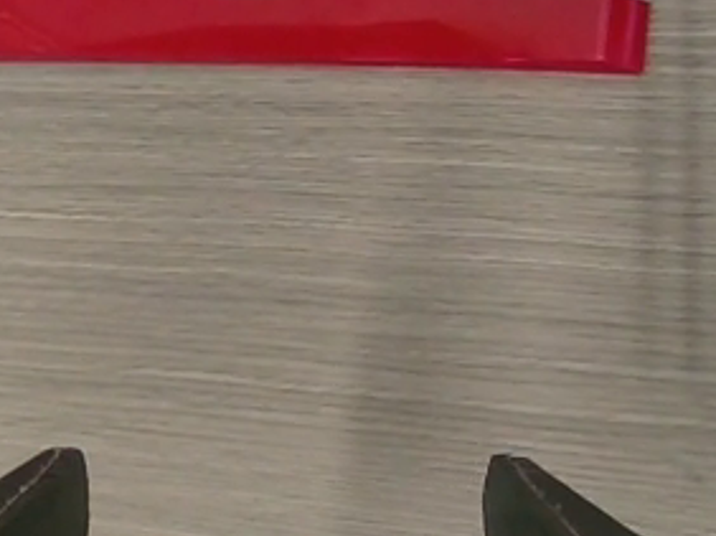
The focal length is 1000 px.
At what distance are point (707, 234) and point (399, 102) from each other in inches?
4.04

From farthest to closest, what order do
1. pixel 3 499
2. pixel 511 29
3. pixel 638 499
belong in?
pixel 511 29 > pixel 638 499 > pixel 3 499

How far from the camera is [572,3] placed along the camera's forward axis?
31.3 centimetres

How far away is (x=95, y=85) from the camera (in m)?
0.352

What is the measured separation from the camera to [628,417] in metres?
0.298

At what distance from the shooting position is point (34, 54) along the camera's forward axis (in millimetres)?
358

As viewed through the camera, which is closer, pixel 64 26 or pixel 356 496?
pixel 356 496

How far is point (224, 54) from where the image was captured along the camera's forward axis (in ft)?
1.118

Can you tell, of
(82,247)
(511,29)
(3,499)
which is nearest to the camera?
(3,499)

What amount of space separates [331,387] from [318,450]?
21 millimetres

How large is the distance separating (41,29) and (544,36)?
17.6 centimetres

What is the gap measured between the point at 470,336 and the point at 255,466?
0.081m

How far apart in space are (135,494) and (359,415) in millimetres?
81

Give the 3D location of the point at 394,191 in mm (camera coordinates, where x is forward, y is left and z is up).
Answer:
(323, -11, 24)

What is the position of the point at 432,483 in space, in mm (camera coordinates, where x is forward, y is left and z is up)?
(306, -23, -67)

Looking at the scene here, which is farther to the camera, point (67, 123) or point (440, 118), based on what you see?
point (67, 123)

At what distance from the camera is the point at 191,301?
0.332 metres

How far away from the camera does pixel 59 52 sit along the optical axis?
35.6 centimetres

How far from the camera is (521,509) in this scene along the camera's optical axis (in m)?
0.126

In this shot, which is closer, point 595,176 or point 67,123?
point 595,176

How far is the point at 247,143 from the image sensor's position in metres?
0.336

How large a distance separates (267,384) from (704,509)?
13.8 cm

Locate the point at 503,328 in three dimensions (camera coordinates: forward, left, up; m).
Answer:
(0.309, -0.045, -0.019)
